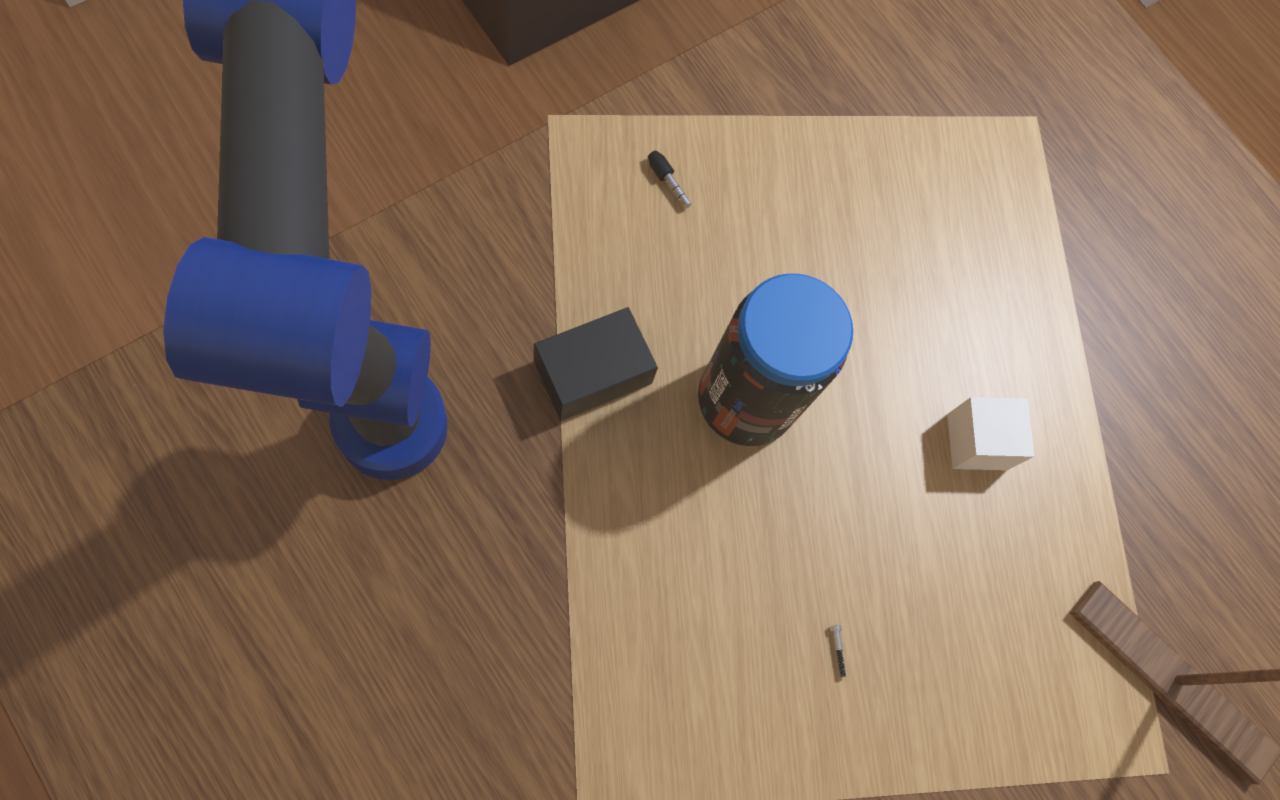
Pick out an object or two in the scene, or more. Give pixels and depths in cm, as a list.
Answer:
- jar (775, 358): 58.3 cm
- plug (666, 175): 76.7 cm

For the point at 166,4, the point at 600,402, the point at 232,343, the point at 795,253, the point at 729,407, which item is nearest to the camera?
the point at 232,343

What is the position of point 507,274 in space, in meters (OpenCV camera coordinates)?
(-0.096, -0.091, 0.740)

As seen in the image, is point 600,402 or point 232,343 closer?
point 232,343

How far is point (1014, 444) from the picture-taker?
27.45 inches

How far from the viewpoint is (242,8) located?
1.481 feet

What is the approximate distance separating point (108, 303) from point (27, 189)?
253mm

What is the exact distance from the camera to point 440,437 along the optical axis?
67.2cm

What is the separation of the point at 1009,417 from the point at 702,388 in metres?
0.21

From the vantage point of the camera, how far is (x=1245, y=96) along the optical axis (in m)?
2.02

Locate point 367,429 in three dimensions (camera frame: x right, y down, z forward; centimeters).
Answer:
(-16.7, 1.8, 62.4)

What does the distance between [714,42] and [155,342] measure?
47.9 centimetres

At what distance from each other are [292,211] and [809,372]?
30.1 cm

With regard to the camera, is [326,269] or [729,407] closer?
[326,269]

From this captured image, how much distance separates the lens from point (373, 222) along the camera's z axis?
74.1 cm

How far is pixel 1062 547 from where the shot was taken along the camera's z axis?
2.371 ft

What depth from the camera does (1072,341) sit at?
2.533ft

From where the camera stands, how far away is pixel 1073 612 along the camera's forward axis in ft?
2.30
